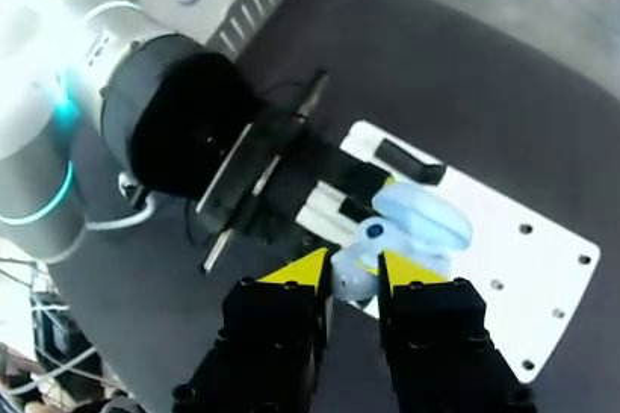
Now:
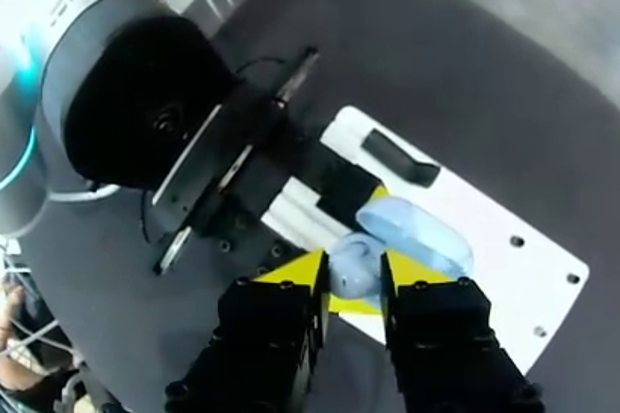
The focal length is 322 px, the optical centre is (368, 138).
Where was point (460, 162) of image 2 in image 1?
[465, 161]
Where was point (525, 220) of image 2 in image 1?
[532, 209]
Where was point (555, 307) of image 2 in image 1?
[570, 289]
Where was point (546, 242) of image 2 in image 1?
[555, 228]
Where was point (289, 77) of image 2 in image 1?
[306, 97]
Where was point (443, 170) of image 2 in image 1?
[449, 169]
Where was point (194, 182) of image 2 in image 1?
[233, 189]
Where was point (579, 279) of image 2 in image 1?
[591, 259]
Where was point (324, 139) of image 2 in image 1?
[341, 152]
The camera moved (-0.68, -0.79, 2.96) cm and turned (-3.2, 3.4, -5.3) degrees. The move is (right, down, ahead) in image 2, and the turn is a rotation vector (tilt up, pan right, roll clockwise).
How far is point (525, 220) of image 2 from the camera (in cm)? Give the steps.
In image 1: (532, 209)
Lens distortion: too large to triangulate
Estimated depth ~ 26.1 cm
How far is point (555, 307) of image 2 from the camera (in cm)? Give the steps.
In image 1: (570, 289)
Lens distortion: too large to triangulate
Estimated depth ~ 23.2 cm
